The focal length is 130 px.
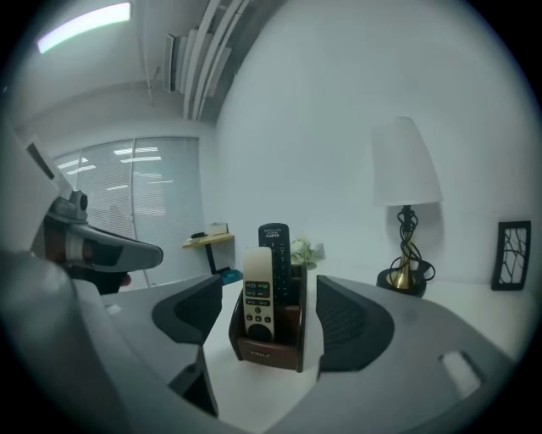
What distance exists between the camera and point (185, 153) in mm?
1743

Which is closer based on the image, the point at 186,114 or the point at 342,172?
the point at 342,172

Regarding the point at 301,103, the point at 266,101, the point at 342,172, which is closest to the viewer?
the point at 342,172

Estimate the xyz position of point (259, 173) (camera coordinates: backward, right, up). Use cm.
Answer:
(-84.5, -7.2, 28.3)

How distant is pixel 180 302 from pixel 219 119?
2388 millimetres

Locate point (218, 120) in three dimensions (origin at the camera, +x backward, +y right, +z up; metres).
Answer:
(-1.793, -0.881, 1.594)

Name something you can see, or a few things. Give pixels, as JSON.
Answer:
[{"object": "container", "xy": [265, 347]}, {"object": "black remote", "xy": [273, 248]}]

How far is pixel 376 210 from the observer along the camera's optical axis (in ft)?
1.040

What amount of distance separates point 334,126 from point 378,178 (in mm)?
286

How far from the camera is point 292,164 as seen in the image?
0.584m

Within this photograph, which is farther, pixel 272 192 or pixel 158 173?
pixel 158 173

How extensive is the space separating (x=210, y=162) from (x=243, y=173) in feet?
4.188

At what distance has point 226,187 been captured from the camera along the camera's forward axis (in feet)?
5.094

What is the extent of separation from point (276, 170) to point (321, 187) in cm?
30.8

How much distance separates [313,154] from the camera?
476mm

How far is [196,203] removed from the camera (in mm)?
1833

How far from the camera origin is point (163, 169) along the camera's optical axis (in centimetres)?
156.4

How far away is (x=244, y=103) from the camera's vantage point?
36.77 inches
